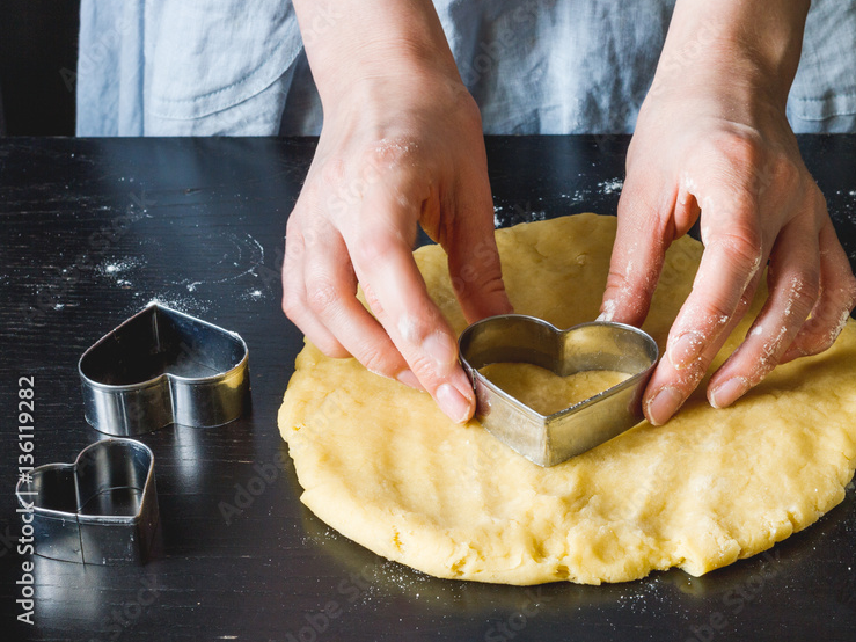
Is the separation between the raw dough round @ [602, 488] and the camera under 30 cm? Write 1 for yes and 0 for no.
0

